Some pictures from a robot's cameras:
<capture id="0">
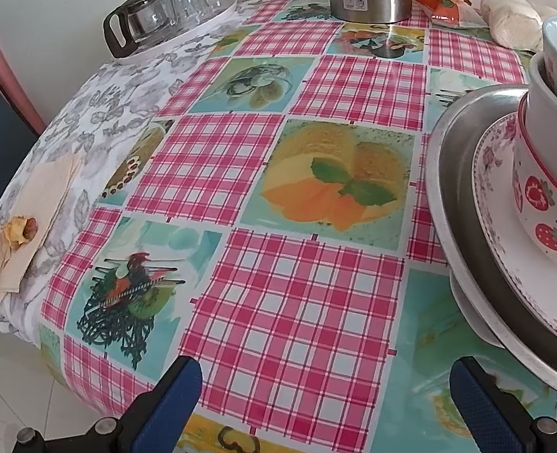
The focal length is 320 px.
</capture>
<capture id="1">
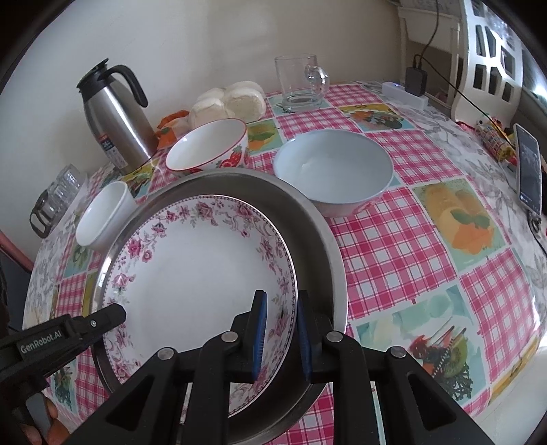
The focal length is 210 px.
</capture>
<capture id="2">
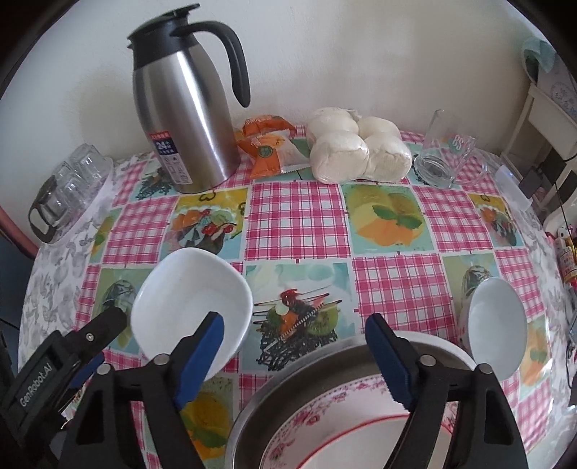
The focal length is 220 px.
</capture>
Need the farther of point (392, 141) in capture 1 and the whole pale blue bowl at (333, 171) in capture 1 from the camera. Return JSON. {"estimate": "point (392, 141) in capture 1"}
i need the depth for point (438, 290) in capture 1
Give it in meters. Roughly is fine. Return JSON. {"estimate_m": 0.15}
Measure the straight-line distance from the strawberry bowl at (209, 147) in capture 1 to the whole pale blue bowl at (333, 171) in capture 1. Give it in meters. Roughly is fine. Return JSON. {"estimate_m": 0.19}
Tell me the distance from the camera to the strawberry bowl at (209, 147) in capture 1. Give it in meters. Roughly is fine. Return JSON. {"estimate_m": 0.28}
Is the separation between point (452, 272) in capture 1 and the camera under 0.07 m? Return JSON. {"estimate": false}
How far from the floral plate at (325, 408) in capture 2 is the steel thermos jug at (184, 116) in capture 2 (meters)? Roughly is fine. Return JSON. {"estimate_m": 0.33}
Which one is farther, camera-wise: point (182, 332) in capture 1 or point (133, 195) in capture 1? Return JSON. {"estimate": "point (133, 195) in capture 1"}
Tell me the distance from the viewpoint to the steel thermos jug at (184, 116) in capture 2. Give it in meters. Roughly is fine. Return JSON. {"estimate_m": 0.21}
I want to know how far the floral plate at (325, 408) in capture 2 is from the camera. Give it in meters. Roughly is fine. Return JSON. {"estimate_m": 0.14}
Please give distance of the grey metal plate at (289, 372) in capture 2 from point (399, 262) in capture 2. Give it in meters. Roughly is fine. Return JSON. {"estimate_m": 0.18}
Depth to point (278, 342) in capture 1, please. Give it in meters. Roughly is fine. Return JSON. {"estimate_m": 0.11}
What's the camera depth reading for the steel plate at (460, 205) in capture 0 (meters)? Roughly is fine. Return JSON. {"estimate_m": 0.15}
